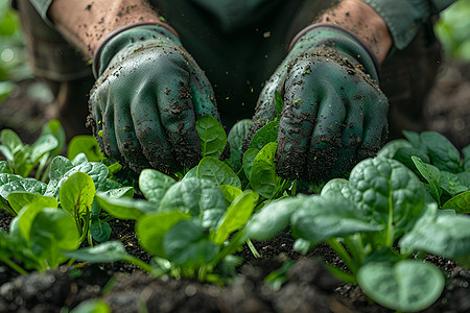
So how far away from us is the glove cuff at (339, 44) in this picture? Use a full sentence. Answer: The camera sees the glove cuff at (339, 44) at a depth of 0.679 metres.
The broad green leaf at (329, 219) or the soil-covered glove at (324, 105), farther from camera? Use a full sentence. Answer: Of the broad green leaf at (329, 219) and the soil-covered glove at (324, 105), the one with the larger depth is the soil-covered glove.
How far into the scene is point (362, 95), counting from the camera? Use a full sentence. Answer: Relative to the camera, point (362, 95) sits at a depth of 0.593 metres.
Point (142, 123) farther than point (394, 208) by? Use a full sentence. Answer: The distance from the camera to point (142, 123) minus the distance to point (394, 208) comes out to 0.113 metres.
Tell me the distance between the camera and point (455, 223). Use a full sentence. Answer: From where the picture was taken, point (455, 223) is about 0.432 metres away.
How far is the glove cuff at (339, 44) to the broad green leaf at (329, 219)? Use a full sentence. Answer: The vector from the glove cuff at (339, 44) to the broad green leaf at (329, 219) has a length of 0.282 metres.
